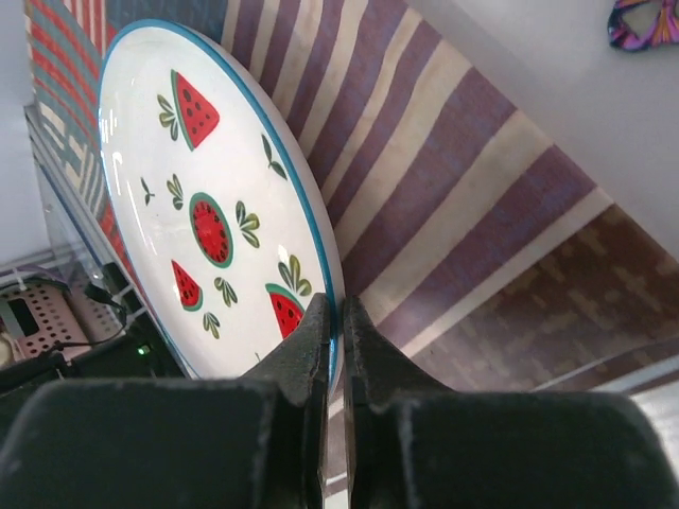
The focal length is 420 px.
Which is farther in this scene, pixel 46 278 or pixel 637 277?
pixel 46 278

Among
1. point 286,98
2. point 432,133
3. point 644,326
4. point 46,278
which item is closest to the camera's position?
point 644,326

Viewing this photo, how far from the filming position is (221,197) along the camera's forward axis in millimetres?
200

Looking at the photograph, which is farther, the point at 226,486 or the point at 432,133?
the point at 432,133

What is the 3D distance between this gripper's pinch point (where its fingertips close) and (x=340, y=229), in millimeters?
28

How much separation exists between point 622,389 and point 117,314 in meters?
0.459

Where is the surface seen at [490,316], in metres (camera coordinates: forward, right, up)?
(0.123, 0.044, -0.019)

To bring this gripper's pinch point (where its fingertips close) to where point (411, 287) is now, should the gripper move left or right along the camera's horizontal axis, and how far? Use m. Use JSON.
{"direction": "right", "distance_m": 0.025}

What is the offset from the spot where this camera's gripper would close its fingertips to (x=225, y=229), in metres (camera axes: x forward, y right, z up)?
(0.058, -0.057, 0.029)

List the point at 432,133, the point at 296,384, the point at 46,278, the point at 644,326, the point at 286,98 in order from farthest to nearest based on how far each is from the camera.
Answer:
1. the point at 46,278
2. the point at 286,98
3. the point at 432,133
4. the point at 644,326
5. the point at 296,384

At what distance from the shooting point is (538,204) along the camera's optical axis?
3.94 inches

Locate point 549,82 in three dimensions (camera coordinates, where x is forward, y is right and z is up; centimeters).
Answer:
(9.3, 4.7, 3.9)

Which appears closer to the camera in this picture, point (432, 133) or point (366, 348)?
point (366, 348)

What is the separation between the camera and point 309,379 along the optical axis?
7.8cm

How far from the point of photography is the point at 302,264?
0.559ft

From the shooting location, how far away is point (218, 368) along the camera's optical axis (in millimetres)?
263

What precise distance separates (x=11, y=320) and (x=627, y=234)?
82.5cm

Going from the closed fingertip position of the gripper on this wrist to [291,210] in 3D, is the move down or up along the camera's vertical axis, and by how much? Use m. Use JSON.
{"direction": "up", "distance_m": 0.034}

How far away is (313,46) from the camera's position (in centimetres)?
13.5

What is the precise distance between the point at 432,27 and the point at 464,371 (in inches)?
4.11

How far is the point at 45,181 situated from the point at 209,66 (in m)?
0.479

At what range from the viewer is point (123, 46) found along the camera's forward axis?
187 millimetres

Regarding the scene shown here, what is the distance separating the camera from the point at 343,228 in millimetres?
156

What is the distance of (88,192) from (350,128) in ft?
1.024

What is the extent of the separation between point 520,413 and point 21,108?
594mm

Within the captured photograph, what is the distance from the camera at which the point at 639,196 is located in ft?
0.291

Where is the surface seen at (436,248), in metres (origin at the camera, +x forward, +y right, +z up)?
(0.129, 0.029, 0.002)
